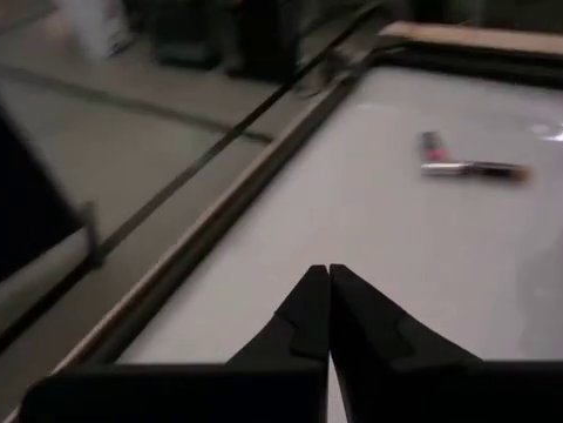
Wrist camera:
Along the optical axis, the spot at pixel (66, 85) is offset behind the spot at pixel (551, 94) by 245 cm.
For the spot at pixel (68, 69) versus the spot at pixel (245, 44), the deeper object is the spot at pixel (68, 69).
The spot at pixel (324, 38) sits 289 cm from the camera.
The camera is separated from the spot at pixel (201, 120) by 228 cm.
